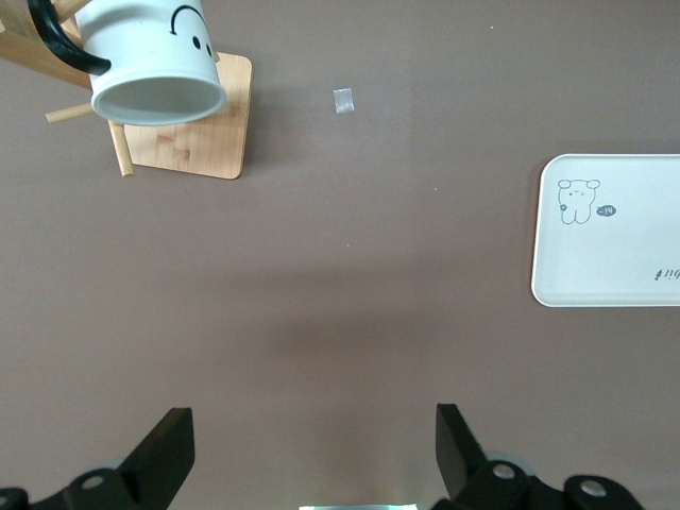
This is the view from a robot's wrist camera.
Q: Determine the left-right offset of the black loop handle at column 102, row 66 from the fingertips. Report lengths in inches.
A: 5.7 inches left
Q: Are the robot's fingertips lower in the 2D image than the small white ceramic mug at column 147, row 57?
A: Yes
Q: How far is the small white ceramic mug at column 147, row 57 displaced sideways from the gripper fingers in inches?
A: 4.7 inches left
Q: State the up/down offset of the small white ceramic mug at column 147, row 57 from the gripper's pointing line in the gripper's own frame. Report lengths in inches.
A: 7.3 inches up
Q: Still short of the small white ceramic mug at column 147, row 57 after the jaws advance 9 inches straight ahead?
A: No
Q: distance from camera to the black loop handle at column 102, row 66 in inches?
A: About 10.3 inches
